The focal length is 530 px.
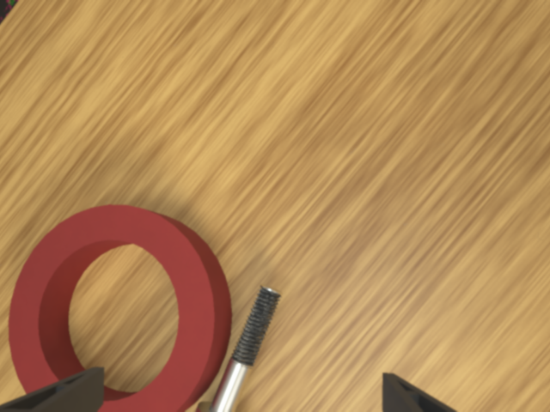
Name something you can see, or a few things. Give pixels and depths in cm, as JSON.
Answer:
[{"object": "bolt", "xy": [244, 353], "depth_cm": 24.2}]

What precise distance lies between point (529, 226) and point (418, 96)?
79mm

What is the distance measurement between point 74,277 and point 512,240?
0.220 metres

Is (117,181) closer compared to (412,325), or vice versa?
(412,325)

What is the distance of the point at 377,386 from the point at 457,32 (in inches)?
6.78

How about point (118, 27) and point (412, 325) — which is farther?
point (118, 27)

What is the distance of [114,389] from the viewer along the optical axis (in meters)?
0.274

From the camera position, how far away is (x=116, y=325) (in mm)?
279

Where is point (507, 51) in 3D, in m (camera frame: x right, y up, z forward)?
(0.109, 0.072, 0.249)

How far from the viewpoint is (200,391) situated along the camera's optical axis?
0.251m

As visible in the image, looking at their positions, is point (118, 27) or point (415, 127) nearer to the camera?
point (415, 127)

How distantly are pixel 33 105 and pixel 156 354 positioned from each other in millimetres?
166

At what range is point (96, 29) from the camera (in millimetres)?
312

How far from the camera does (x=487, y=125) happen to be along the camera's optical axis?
0.806ft

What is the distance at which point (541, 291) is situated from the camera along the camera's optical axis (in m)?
0.229

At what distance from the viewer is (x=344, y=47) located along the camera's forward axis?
10.63 inches

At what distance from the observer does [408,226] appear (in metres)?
0.248

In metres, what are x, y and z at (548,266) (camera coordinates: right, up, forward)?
(0.119, -0.026, 0.230)
